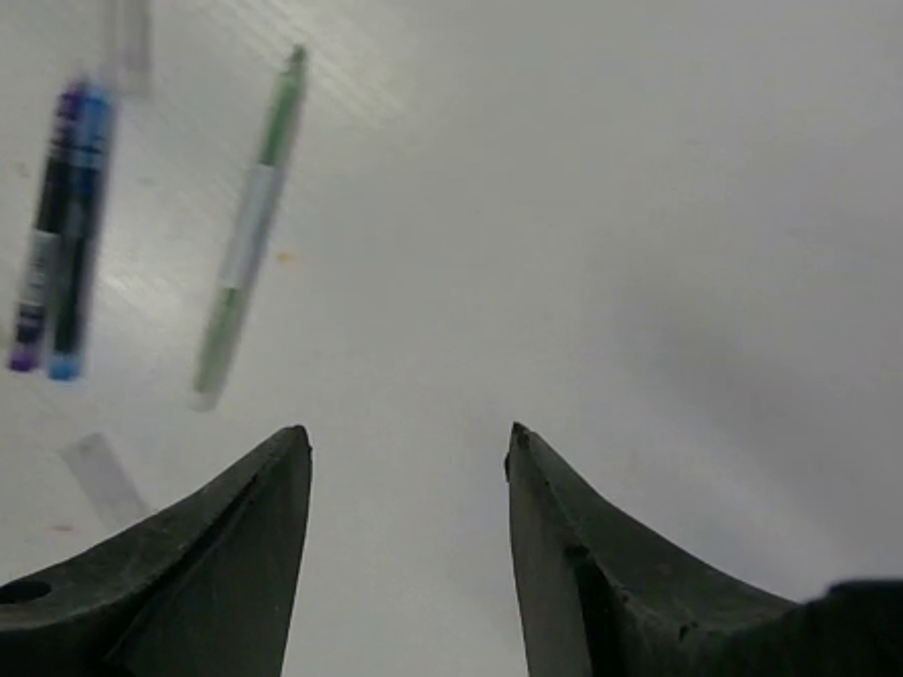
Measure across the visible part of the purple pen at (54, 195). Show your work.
Real size ≈ 11.6 cm
Opposite edges: (21, 369), (77, 80)
Size in pixels = √((77 - 21)² + (369 - 80)²) = 294 px
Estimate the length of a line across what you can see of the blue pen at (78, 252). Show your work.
Real size ≈ 11.6 cm
Opposite edges: (62, 380), (99, 86)
Size in pixels = √((99 - 62)² + (380 - 86)²) = 296 px
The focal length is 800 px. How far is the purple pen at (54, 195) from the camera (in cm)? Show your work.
Depth = focal length × real size / size in pixels = 800 × 11.6 / 294 = 31.6 cm
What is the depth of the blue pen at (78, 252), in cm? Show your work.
Depth = focal length × real size / size in pixels = 800 × 11.6 / 296 = 31.4 cm
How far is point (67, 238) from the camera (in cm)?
30.6
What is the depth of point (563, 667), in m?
0.090
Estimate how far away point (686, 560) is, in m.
0.089
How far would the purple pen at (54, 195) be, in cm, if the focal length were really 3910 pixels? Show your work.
Depth = focal length × real size / size in pixels = 3910 × 11.6 / 294 = 154.3 cm
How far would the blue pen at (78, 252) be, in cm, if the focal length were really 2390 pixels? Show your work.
Depth = focal length × real size / size in pixels = 2390 × 11.6 / 296 = 93.7 cm
